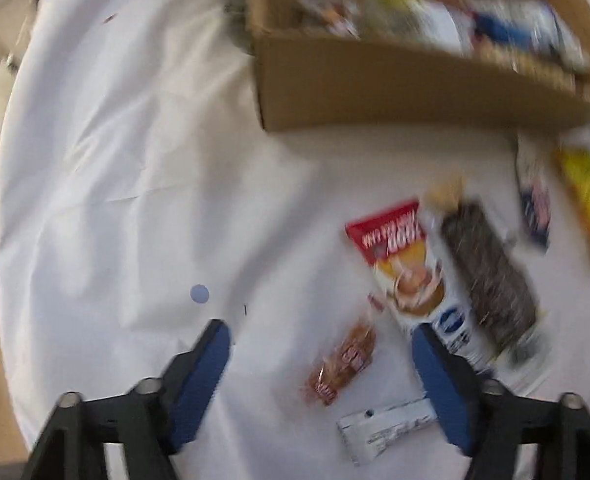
Prompt: What's the length of the vector from pixel (541, 334) to pixel (166, 237) in cm?
Response: The distance is about 24.2 centimetres.

Prompt: is there a red-white pack here
Write 1 for yes and 0 for no.
Response: 1

Prompt: Point to a small brown candy.
Response: (342, 362)

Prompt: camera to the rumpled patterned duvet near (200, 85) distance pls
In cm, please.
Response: This image doesn't seem to have a rumpled patterned duvet in it.

Prompt: How far from pixel (494, 314) is pixel (397, 288) in cm?
Response: Around 6.6 centimetres, point to point.

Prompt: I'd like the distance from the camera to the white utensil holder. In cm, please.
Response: I don't see any white utensil holder in this image.

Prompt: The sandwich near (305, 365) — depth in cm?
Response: This image doesn't seem to have a sandwich in it.

